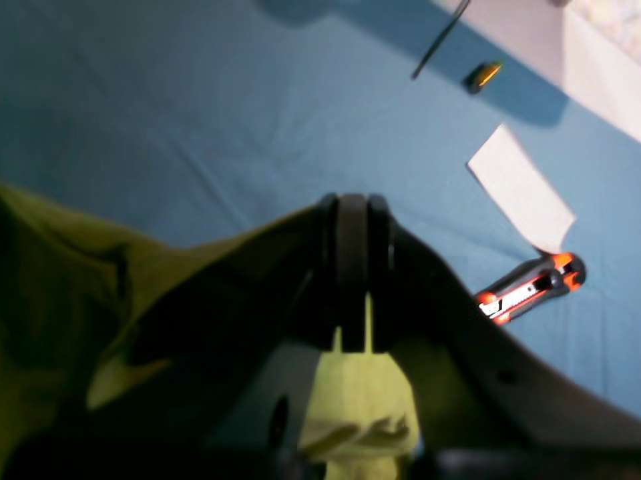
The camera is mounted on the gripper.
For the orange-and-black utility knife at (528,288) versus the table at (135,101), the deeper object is the orange-and-black utility knife.
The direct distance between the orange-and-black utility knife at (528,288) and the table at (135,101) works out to 34.6 cm.
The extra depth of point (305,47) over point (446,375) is 24.0 cm.
